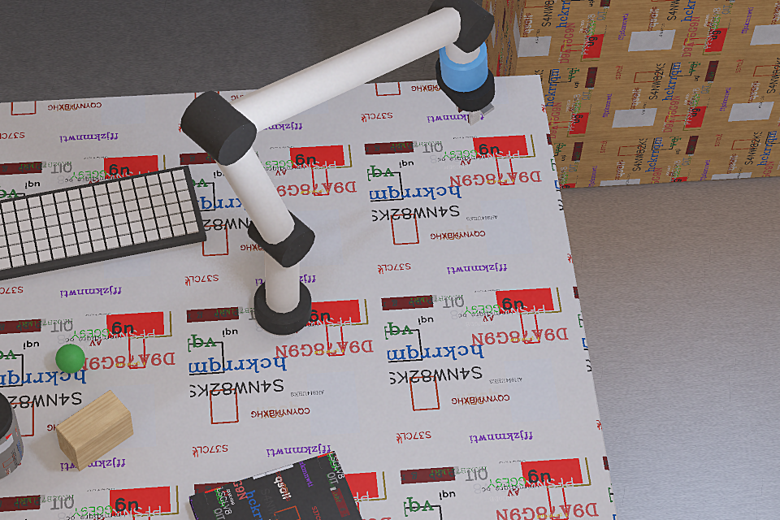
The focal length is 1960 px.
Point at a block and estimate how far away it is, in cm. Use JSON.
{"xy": [94, 430], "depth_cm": 254.4}
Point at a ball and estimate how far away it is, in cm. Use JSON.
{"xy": [70, 358], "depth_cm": 263.1}
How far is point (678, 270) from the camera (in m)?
3.932
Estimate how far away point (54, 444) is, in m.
2.600
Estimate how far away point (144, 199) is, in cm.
280.5
